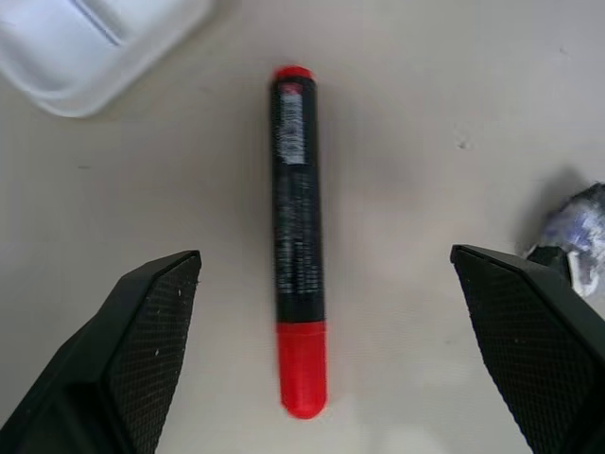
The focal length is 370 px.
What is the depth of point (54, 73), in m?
0.14
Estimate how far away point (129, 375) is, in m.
0.06
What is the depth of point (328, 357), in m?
0.14
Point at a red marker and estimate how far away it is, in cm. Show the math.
Pixel: (297, 235)
Opposite edges: (291, 65), (304, 419)
Span in pixels = √((304 - 291)² + (419 - 65)²) = 354 px
True span ≈ 13.1 cm
Depth = focal length × true span / span in pixels = 370 × 13.1 / 354 = 13.7 cm
